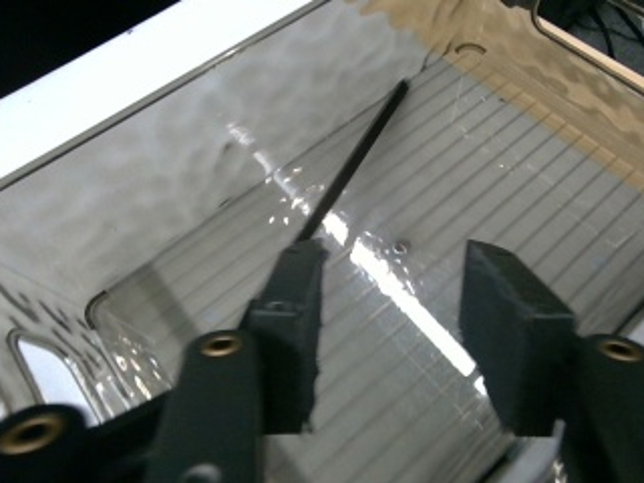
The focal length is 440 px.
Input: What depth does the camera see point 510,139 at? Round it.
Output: It's about 9 in away.
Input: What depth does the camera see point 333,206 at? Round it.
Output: It's about 8 in away.
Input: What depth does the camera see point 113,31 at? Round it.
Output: It's about 11 in away.
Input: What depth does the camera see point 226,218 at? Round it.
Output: It's about 8 in away.
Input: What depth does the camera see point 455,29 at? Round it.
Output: It's about 9 in away.
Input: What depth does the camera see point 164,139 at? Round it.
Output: It's about 7 in away.
